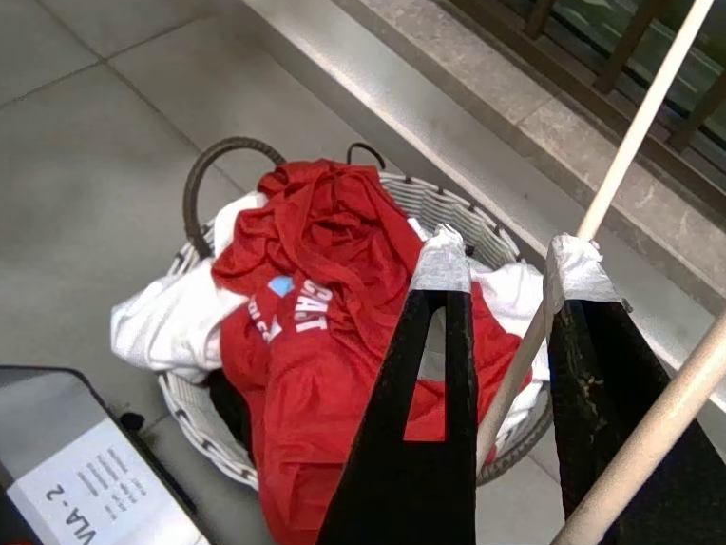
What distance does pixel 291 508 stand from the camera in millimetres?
500

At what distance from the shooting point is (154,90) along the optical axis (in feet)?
3.719

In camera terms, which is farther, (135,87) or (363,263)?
(135,87)

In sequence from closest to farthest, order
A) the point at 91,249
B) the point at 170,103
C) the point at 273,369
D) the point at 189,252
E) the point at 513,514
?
the point at 273,369 < the point at 189,252 < the point at 513,514 < the point at 91,249 < the point at 170,103

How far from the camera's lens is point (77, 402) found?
633 mm

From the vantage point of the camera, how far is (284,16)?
112.0cm

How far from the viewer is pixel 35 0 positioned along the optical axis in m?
1.211

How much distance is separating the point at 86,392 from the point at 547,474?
0.604 meters

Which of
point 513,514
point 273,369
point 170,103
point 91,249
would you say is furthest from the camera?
point 170,103

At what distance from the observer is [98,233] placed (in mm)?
995

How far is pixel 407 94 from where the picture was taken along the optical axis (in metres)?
0.990

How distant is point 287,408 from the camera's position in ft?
1.753

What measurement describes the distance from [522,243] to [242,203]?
0.498m

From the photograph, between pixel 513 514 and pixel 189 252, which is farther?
pixel 513 514

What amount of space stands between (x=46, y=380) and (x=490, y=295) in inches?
17.11

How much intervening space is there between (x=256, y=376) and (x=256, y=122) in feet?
2.177

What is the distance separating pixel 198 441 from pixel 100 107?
755 millimetres

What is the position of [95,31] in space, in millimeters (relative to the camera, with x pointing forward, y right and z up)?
(1188, -469, 428)

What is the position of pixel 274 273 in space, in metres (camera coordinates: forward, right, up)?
(0.581, -0.078, -0.001)

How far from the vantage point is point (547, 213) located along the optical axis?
90.7 centimetres

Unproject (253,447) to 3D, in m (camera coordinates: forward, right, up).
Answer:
(0.600, -0.100, -0.163)

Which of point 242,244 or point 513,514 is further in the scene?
point 513,514

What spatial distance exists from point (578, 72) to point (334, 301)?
50.6cm
